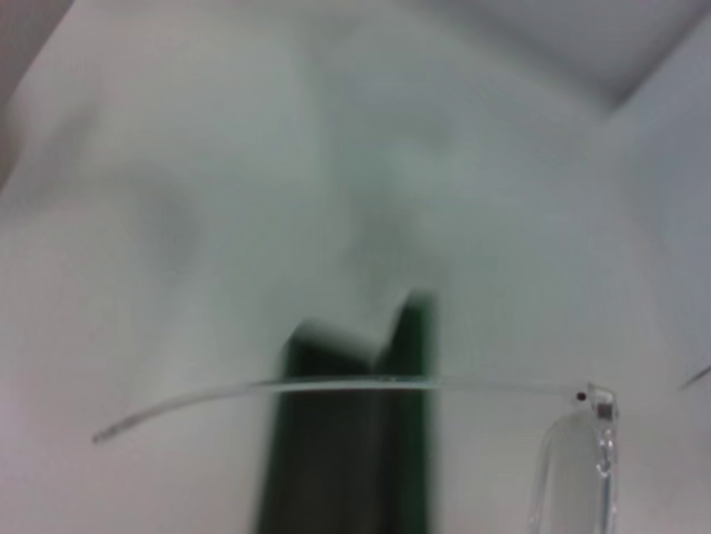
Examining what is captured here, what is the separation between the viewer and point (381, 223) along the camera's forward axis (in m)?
0.51

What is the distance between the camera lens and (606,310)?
1.902 ft

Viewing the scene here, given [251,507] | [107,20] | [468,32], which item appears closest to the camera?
[251,507]

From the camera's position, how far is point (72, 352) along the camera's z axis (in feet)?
1.17

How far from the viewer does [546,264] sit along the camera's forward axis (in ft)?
1.88

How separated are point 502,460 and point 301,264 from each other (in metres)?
0.18

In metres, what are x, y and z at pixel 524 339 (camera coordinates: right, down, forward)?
(0.122, 0.054, 0.510)

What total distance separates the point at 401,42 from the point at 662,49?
0.28m

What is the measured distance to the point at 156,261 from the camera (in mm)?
407

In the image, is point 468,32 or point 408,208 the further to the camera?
point 468,32

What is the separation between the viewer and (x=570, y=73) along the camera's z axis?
30.55 inches

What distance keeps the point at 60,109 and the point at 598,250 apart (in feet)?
1.50

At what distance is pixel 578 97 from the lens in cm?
76.6

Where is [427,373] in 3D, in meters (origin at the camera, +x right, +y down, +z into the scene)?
(0.043, 0.070, 0.452)

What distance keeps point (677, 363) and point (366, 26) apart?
15.90 inches

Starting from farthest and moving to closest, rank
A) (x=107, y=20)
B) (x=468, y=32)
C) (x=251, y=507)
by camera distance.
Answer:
(x=468, y=32) → (x=107, y=20) → (x=251, y=507)

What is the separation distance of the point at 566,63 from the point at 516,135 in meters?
0.17

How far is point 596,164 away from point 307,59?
0.33 meters

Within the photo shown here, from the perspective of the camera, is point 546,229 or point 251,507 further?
point 546,229

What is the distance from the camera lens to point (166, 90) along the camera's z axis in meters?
0.48

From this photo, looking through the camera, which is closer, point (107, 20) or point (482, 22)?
point (107, 20)

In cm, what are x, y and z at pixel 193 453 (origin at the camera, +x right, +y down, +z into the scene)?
(-9.0, 9.8, 36.1)

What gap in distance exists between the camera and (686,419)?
1.806 feet
